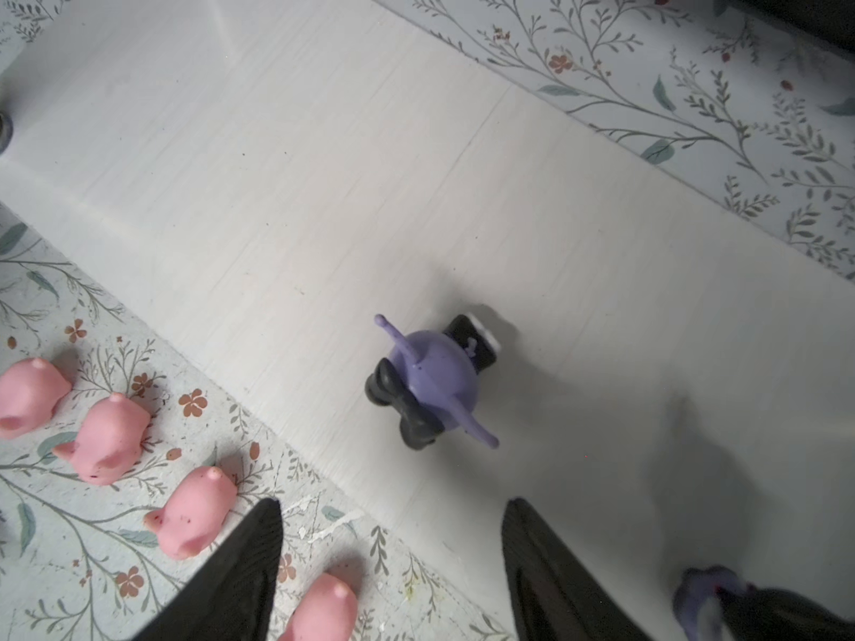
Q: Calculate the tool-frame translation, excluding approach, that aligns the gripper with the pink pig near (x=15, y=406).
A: left: 0.211 m and down: 0.048 m
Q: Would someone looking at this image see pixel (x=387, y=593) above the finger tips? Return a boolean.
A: false
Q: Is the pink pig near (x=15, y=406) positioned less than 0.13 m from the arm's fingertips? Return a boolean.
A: false
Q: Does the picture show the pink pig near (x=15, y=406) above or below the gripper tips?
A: above
